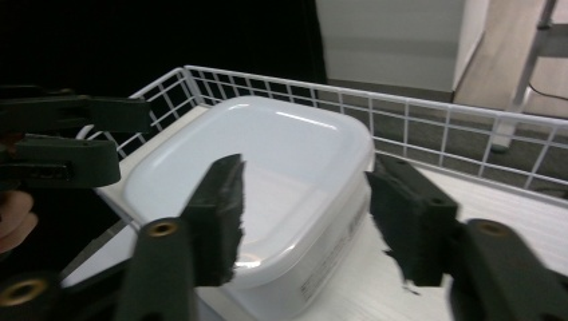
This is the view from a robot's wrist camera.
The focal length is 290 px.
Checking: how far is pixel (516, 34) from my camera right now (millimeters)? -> Approx. 1908 mm
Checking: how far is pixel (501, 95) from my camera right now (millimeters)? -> Approx. 1529 mm
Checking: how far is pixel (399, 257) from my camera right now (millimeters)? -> Approx. 87 mm
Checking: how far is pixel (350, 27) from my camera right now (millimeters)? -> Approx. 1620 mm
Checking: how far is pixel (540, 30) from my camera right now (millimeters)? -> Approx. 1167 mm
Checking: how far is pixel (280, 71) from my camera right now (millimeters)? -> Approx. 1488 mm
